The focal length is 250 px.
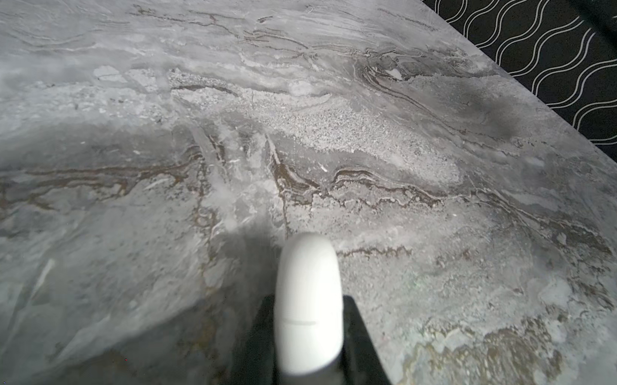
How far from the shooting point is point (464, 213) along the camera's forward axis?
187 mm

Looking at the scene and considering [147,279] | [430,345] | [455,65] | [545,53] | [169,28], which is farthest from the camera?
[545,53]

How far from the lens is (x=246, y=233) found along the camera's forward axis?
12.5cm

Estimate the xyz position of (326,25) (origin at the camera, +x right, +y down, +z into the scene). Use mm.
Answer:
(20, -179, 270)

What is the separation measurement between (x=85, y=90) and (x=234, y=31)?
0.395 feet

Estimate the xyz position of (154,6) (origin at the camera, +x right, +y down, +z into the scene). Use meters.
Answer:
(-0.120, -0.136, 0.185)

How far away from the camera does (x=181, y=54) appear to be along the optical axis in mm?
170

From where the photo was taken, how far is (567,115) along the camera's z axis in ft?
1.363

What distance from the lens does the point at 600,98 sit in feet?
1.237

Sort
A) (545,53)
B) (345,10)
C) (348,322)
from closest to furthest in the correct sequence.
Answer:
(348,322)
(345,10)
(545,53)

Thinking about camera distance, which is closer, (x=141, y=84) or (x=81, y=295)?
(x=81, y=295)

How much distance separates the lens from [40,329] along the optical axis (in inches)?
3.41

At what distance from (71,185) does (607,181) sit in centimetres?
52.3

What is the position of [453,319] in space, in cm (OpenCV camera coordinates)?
(7.8, 6.4, 14.0)

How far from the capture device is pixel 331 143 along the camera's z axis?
0.177 metres

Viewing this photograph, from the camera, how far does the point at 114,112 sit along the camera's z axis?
0.432 ft

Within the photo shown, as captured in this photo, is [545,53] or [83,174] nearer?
[83,174]

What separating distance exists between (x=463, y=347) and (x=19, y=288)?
0.188 meters

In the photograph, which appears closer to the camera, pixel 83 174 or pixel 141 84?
pixel 83 174

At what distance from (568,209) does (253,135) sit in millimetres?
304

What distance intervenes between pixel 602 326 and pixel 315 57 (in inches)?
11.30

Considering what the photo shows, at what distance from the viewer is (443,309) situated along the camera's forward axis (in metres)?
0.141

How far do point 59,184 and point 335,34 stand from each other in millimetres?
267
